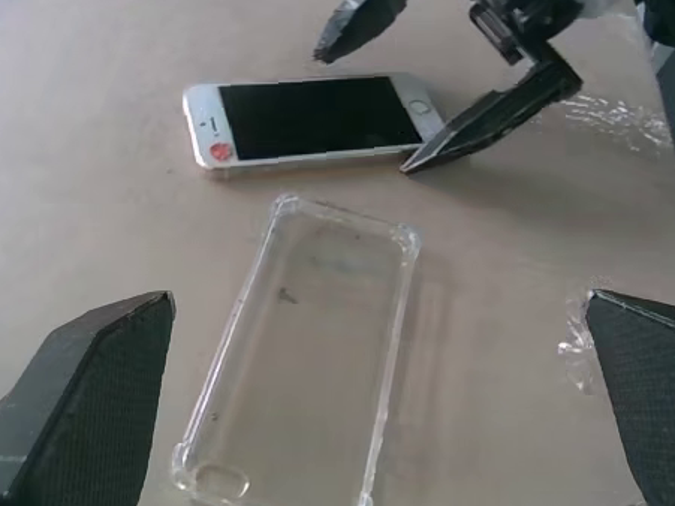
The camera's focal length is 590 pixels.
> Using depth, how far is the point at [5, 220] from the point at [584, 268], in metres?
roughly 0.234 metres
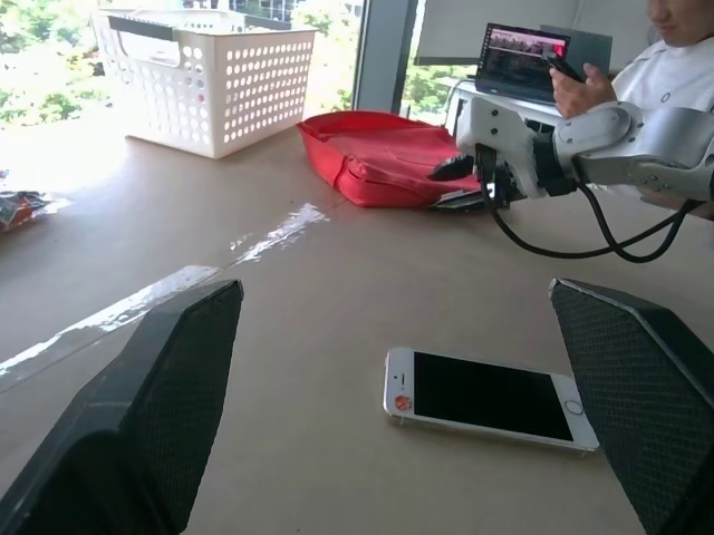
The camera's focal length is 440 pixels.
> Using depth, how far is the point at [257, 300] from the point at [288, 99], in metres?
roughly 0.428 metres
